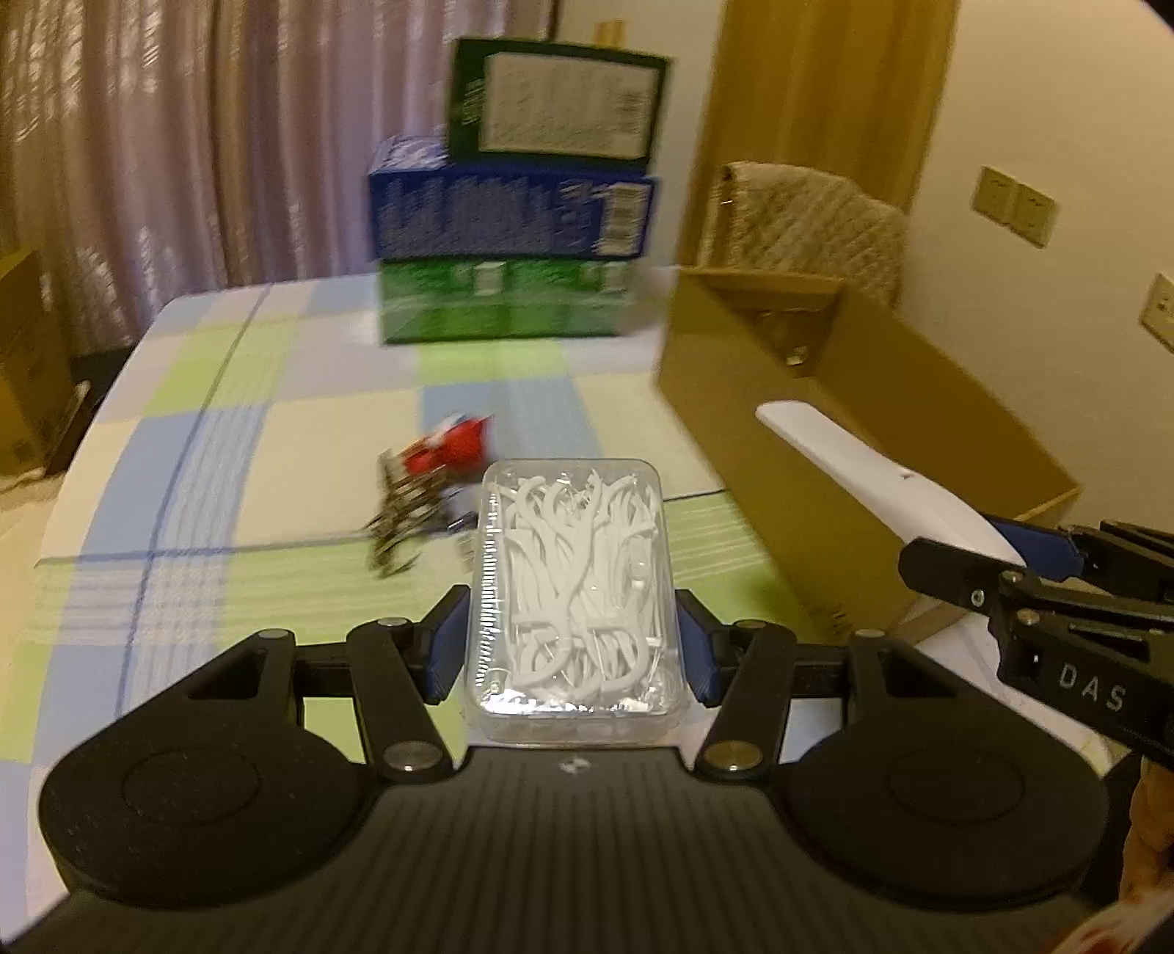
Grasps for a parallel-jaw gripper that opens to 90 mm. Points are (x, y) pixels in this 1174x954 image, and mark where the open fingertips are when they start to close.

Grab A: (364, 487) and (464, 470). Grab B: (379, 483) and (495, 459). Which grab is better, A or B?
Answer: B

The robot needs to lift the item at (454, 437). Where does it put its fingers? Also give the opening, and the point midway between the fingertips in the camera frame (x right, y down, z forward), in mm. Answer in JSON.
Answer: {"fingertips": [[375, 495], [494, 478]], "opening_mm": 88, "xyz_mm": [-101, 15, 385]}

